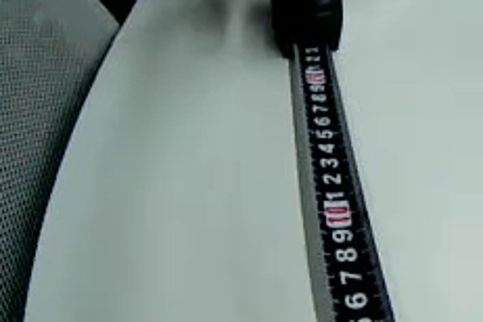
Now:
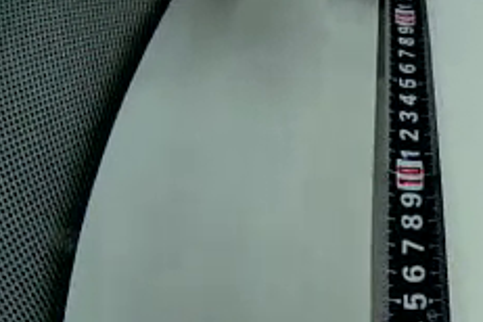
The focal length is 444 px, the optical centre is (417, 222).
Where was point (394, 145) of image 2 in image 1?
[319, 188]
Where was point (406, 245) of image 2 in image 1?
[344, 276]
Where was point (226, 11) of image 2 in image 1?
[148, 88]
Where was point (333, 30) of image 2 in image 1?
[248, 97]
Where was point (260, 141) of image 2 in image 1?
[191, 201]
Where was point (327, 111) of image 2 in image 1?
[252, 168]
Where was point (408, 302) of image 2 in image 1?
out of view
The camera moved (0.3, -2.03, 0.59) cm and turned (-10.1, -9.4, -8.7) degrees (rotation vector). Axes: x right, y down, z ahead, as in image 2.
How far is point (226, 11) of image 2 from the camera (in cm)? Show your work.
Match in image 1: (148, 88)
Lens distortion: too large to triangulate
Depth ≈ 23.9 cm
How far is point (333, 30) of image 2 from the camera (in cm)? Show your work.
Match in image 1: (248, 97)
Lens distortion: too large to triangulate
Depth ≈ 22.4 cm
